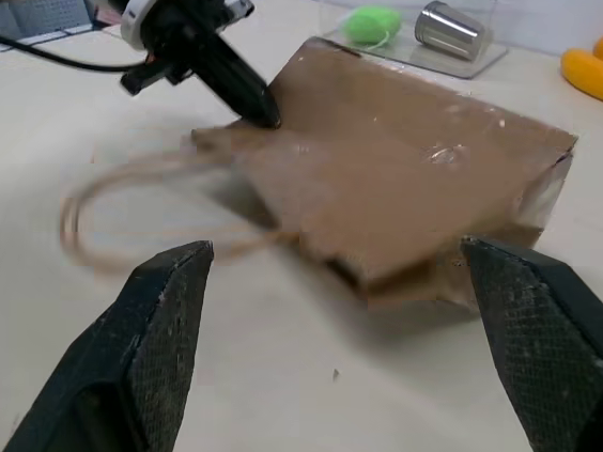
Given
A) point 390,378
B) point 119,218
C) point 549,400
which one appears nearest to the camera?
point 549,400

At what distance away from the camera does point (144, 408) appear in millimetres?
62

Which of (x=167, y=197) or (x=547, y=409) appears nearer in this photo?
(x=547, y=409)

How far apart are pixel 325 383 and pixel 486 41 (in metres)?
0.539

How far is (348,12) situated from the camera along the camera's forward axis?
633 millimetres

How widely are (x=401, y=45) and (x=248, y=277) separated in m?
0.480

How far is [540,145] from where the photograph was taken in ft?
0.724

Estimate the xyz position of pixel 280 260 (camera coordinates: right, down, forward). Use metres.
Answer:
(-0.014, 0.022, 0.279)

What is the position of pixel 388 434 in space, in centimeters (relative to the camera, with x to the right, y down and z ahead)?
(3.9, 9.4, 19.1)

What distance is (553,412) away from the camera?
6.9 centimetres

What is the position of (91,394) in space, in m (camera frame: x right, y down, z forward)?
(-0.028, 0.023, 0.056)

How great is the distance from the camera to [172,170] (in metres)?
0.351

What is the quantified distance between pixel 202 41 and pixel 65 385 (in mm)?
267

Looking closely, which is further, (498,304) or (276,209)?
(276,209)

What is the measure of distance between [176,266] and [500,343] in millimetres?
66

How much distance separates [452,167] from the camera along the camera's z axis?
0.761 feet

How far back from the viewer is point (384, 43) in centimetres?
60.7

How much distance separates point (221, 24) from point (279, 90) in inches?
2.39

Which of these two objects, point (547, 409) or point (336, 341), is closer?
point (547, 409)

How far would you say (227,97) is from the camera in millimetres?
296

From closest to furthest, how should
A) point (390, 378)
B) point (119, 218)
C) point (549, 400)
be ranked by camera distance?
point (549, 400) < point (390, 378) < point (119, 218)

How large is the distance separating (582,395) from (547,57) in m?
0.676

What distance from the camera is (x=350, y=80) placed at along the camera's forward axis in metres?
0.291
